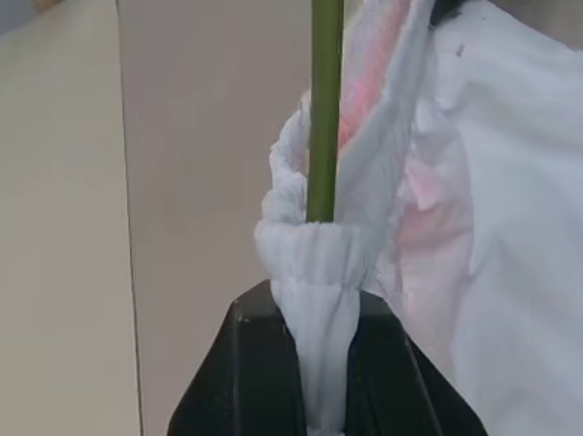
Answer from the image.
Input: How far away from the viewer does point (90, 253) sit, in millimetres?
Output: Around 414 millimetres.
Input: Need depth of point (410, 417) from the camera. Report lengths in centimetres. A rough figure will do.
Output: The depth is 6 centimetres.
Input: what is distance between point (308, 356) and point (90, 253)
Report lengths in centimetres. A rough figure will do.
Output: About 37 centimetres apart.
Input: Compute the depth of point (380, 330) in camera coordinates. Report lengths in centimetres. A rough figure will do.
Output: The depth is 7 centimetres.
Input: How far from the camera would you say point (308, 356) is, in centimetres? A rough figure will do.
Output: Point (308, 356) sits about 7 centimetres away.
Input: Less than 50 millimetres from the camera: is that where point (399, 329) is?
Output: nope
